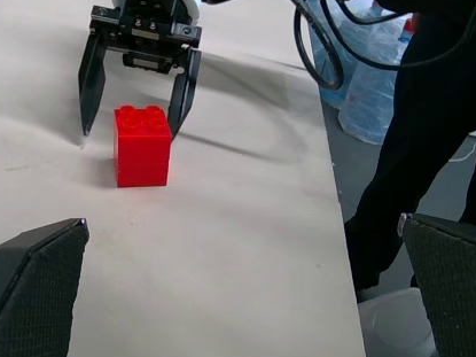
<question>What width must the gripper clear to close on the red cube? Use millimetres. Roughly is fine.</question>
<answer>roughly 31 millimetres</answer>
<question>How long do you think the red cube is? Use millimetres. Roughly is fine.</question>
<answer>roughly 47 millimetres</answer>
